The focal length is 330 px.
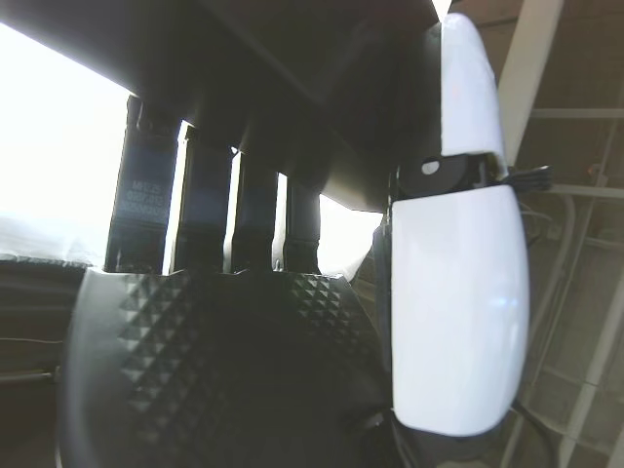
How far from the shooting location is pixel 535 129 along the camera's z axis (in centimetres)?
200.7

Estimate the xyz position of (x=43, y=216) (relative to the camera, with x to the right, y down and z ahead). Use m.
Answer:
(-0.275, -0.040, 0.312)

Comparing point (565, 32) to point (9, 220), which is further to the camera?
point (565, 32)

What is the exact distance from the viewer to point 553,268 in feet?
6.321

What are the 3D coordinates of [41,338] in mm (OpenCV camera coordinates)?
(-357, 104, 401)

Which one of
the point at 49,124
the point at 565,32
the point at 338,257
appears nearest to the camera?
the point at 49,124

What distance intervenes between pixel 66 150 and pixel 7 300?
183mm

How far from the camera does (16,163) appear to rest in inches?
10.77

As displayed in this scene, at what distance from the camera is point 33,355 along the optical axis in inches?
16.26

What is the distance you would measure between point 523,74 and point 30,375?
7.696 feet

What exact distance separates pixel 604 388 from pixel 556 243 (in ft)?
2.699

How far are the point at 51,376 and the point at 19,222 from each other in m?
0.286

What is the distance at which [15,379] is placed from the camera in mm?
425

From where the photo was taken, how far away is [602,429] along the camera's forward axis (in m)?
1.612

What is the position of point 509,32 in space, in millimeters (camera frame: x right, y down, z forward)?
(1115, -1339, 1875)

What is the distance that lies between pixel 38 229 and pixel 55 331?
0.542ft

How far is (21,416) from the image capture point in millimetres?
440

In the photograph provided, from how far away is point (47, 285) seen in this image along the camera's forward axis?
0.353 metres

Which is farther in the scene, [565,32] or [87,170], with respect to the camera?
[565,32]

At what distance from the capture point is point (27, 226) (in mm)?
308

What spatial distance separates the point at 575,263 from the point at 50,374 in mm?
2368

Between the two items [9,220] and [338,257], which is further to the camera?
[338,257]

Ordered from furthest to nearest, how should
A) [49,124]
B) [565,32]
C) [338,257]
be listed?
1. [565,32]
2. [338,257]
3. [49,124]
